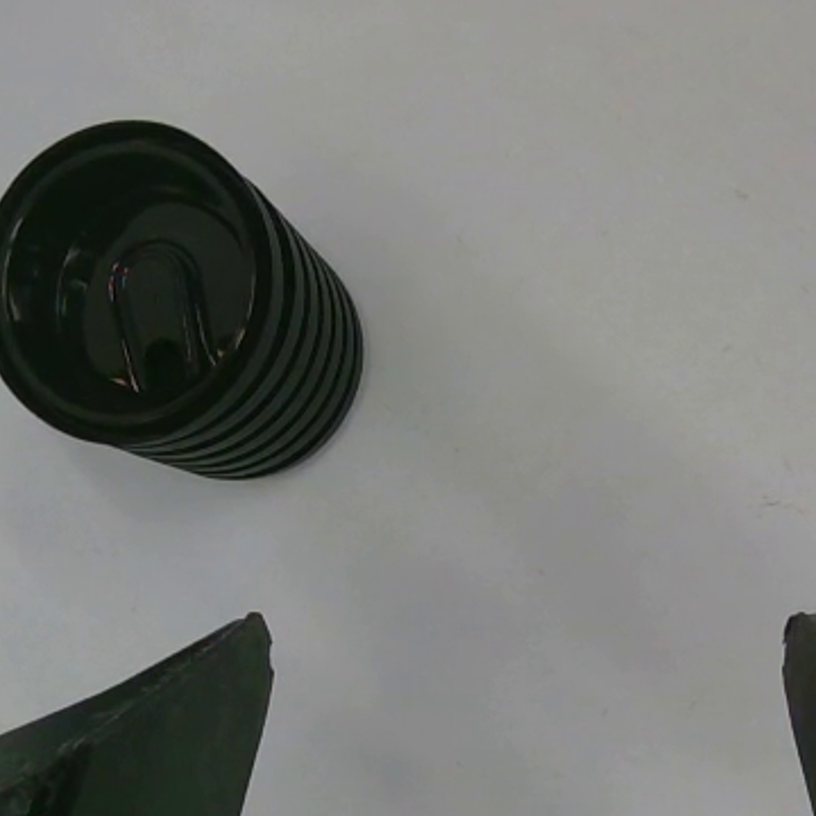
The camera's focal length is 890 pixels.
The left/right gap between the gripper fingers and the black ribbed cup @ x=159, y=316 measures 4.3 in left.
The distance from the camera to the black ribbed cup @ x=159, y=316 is 10.4 in.
